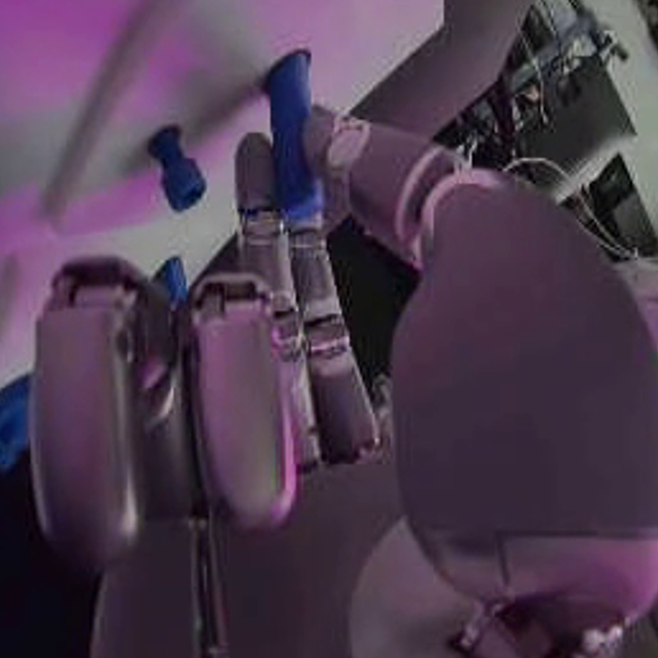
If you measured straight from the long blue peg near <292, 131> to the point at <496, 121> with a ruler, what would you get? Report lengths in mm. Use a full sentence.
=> Taking depth into account, the long blue peg near <292, 131> and the point at <496, 121> are 749 mm apart.
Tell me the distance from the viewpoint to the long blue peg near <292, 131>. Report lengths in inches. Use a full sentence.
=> The camera sees the long blue peg near <292, 131> at a depth of 4.4 in.
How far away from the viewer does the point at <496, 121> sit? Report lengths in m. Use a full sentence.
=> Looking through the camera, the point at <496, 121> is about 0.658 m away.
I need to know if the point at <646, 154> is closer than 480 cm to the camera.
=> Yes.
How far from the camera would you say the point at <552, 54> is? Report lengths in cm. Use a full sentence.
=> Looking through the camera, the point at <552, 54> is about 95.0 cm away.
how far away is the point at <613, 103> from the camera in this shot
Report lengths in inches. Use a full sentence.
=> In this image, the depth of the point at <613, 103> is roughly 37.1 in.
